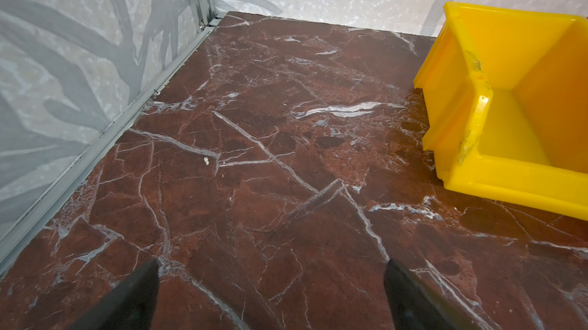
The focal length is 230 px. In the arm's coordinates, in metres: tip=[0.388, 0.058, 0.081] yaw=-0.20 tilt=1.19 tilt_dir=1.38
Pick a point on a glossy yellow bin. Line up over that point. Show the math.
Glossy yellow bin: at (506, 79)
Spot straight below the gripper: (271, 306)
Error right in the picture ≈ 0.272 m
Error up in the picture ≈ 0.198 m
Picture right, in the arm's axes = (cos(yaw), sin(yaw)) = (cos(-0.20), sin(-0.20)) = (0.980, -0.199)
Picture up, in the arm's axes = (-sin(yaw), cos(yaw)) = (0.199, 0.980)
Move = error right × picture right + error up × picture up = 0.272 × (0.980, -0.199) + 0.198 × (0.199, 0.980) = (0.306, 0.140) m
New position = tip + move = (0.388, 0.058) + (0.306, 0.140) = (0.694, 0.198) m
Distance to move = √(0.306² + 0.140²) = 0.337 m
Lined up before moving (within 0.02 m)? 0.337 ≥ 0.02, so no
